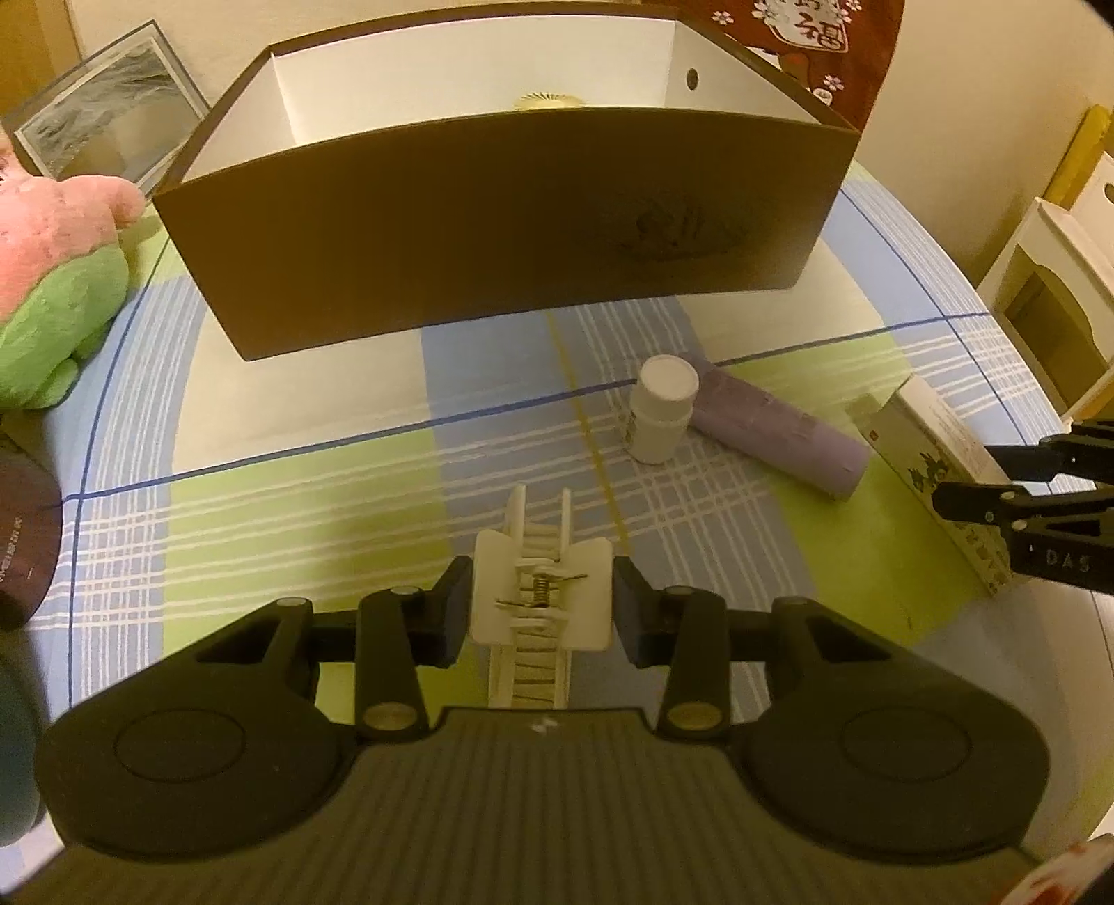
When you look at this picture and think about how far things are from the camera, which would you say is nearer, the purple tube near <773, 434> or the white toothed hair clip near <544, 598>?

The white toothed hair clip is nearer.

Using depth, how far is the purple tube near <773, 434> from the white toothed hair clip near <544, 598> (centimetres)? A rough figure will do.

That's roughly 14 cm.

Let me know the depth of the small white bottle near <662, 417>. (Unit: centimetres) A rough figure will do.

Somewhere near 21 cm.

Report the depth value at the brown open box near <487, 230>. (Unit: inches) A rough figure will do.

9 in from the camera.

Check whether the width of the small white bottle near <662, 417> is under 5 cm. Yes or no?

yes

